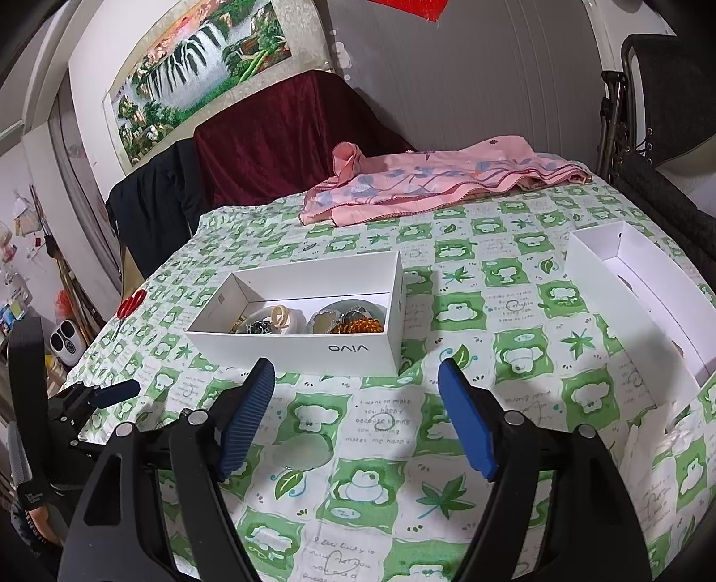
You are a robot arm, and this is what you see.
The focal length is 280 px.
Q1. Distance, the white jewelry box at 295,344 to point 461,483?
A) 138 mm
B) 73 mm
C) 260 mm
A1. A

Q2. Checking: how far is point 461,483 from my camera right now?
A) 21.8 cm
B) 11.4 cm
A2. B

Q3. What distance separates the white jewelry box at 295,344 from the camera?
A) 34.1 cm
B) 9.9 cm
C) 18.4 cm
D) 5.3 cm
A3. C

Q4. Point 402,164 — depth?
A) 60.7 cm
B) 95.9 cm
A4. A

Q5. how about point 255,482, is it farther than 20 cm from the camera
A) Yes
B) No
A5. B

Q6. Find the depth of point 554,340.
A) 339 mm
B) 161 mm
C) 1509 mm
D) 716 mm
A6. B

